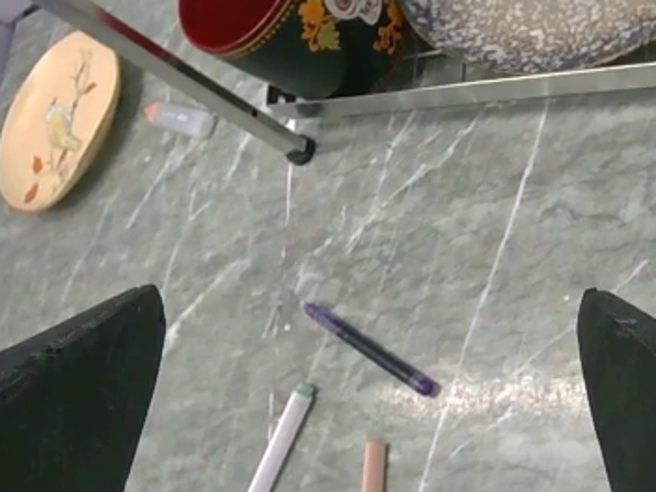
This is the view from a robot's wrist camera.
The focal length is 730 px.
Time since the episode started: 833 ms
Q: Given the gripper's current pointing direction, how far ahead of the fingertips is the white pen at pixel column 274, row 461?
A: About 9.8cm
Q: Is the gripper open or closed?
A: It is open.
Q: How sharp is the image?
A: The image is a little soft and grainy, but the main objects are still easy to make out.
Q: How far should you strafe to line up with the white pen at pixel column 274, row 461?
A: Left 7.1cm
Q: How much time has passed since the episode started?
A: 833 ms have passed since the episode started.
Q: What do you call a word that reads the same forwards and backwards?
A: A palindrome.
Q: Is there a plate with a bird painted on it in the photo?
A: Yes, an oval plate with a painted bird is at the upper left.
